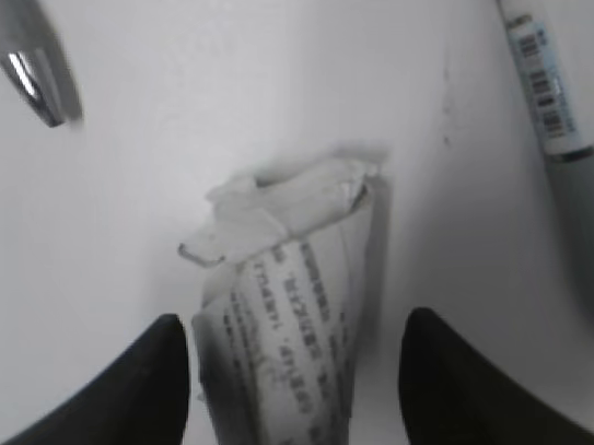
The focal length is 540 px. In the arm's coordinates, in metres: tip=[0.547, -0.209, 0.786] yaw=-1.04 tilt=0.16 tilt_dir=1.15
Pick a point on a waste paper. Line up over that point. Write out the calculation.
Waste paper: pixel (278, 360)
Where the gripper would land: (295, 352)
Error right in the picture ≈ 0.000 m
Error up in the picture ≈ 0.015 m
Picture right, in the arm's axes = (cos(yaw), sin(yaw)) = (cos(-1.04), sin(-1.04)) = (0.506, -0.862)
Picture up, in the arm's axes = (-sin(yaw), cos(yaw)) = (0.862, 0.506)
Move = error right × picture right + error up × picture up = 0.000 × (0.506, -0.862) + 0.015 × (0.862, 0.506) = (0.013, 0.008) m
New position = tip + move = (0.547, -0.209) + (0.013, 0.008) = (0.560, -0.201) m
Length of the move = √(0.013² + 0.008²) = 0.015 m
Already lined up (within 0.02 m)? 0.015 < 0.02, so yes
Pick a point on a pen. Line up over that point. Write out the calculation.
Pen: pixel (567, 162)
Where the gripper would land: (295, 352)
Error right in the picture ≈ 0.054 m
Error up in the picture ≈ 0.043 m
Picture right, in the arm's axes = (cos(yaw), sin(yaw)) = (cos(-1.04), sin(-1.04)) = (0.506, -0.862)
Picture up, in the arm's axes = (-sin(yaw), cos(yaw)) = (0.862, 0.506)
Move = error right × picture right + error up × picture up = 0.054 × (0.506, -0.862) + 0.043 × (0.862, 0.506) = (0.064, -0.025) m
New position = tip + move = (0.547, -0.209) + (0.064, -0.025) = (0.611, -0.234) m
Length of the move = √(0.064² + (-0.025)²) = 0.069 m
Already lined up (within 0.02 m)? 0.069 ≥ 0.02, so no
